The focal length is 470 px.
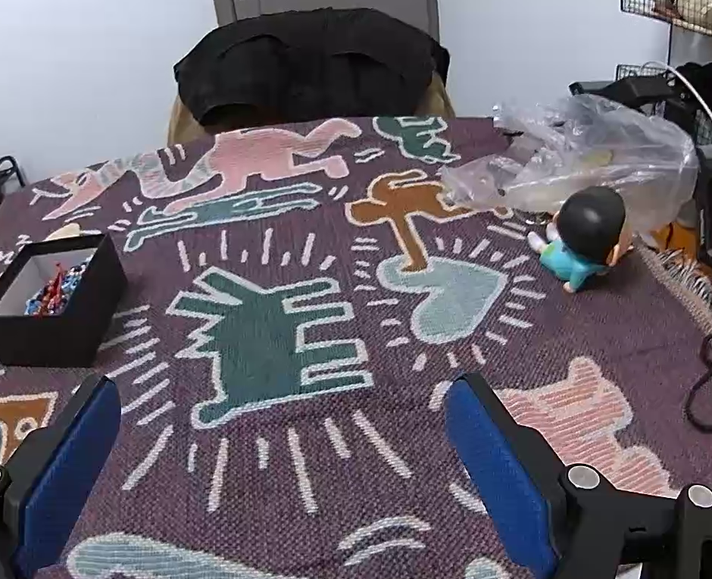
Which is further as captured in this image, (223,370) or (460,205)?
(460,205)

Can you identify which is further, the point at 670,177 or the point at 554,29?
the point at 554,29

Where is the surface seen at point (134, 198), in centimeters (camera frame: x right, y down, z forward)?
(-28.8, -11.7, 55.3)

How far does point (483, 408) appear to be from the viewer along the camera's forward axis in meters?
0.096

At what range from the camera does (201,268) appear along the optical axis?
42.3cm

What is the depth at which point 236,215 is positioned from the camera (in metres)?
0.495

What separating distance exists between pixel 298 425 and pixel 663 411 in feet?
0.837

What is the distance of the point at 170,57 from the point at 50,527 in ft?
6.061

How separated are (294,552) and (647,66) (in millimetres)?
919

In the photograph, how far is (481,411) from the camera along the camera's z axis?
0.312ft

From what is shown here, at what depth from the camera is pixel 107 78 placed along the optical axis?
4.912 feet

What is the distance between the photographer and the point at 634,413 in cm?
27.3

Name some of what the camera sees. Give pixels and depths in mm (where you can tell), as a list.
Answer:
- clear plastic bag [578,170]
- beads [57,287]: 348 mm

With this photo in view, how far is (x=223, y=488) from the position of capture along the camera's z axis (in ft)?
0.828

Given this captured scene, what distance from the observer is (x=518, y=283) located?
383mm

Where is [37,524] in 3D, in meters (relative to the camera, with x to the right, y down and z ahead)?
(-0.052, 0.042, 0.058)

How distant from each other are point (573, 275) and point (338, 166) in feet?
1.078

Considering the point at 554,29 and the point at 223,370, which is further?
the point at 554,29
